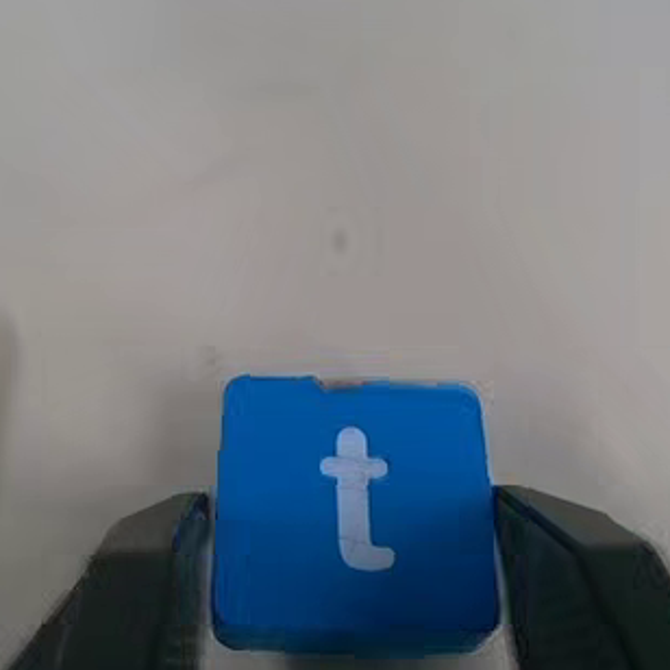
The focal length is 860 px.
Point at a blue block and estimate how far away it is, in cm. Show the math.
Location: (357, 512)
Opposite edges: (218, 511), (492, 523)
Size in the image = √((492 - 218)² + (523 - 511)²) = 274 px
Physical size ≈ 3.2 cm
Depth = focal length × physical size / size in the image = 860 × 3.2 / 274 = 10.0 cm
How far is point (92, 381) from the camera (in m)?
0.125
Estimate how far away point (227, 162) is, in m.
0.145
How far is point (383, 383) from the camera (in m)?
0.107
